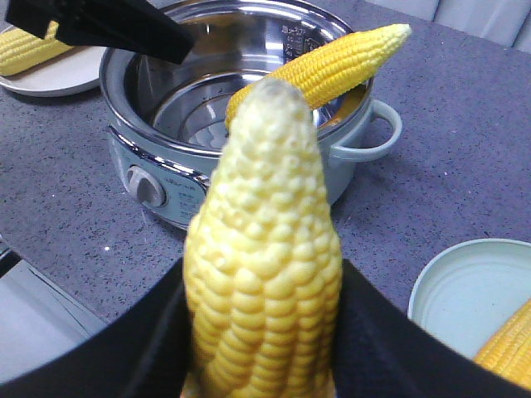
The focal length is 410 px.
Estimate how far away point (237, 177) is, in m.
0.088
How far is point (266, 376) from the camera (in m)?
0.094
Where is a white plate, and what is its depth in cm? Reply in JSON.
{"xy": [474, 285], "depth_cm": 36.0}
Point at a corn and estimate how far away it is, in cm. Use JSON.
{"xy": [262, 248], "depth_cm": 8.7}
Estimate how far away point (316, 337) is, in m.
0.094
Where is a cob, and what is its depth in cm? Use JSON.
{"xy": [22, 50], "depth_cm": 52.4}
